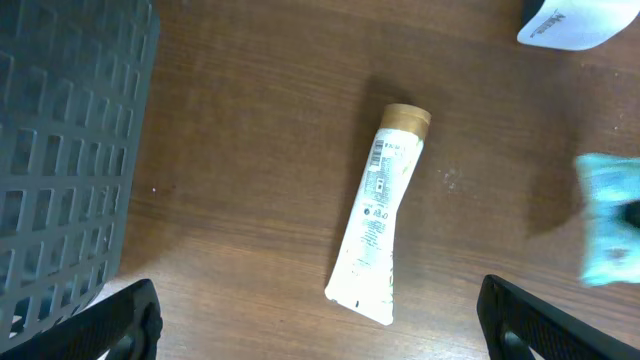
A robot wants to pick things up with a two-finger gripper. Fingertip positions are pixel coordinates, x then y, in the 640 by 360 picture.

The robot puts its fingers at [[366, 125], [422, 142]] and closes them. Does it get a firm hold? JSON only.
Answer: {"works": false, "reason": "off_balance"}

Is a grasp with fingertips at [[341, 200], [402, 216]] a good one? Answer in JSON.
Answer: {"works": true}

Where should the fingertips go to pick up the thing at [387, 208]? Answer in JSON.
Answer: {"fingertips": [[344, 199], [400, 216]]}

